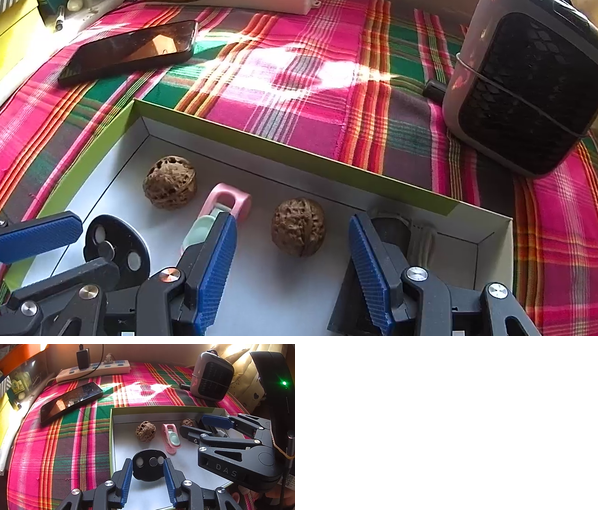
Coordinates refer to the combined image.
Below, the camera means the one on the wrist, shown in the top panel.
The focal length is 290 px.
Q: how wide is the walnut @ 298,227, more than 60 millimeters?
A: Nope
Q: distance the plaid cloth @ 301,78 and the walnut @ 298,227
In millimetres, please. Roughly is fine.
A: 137
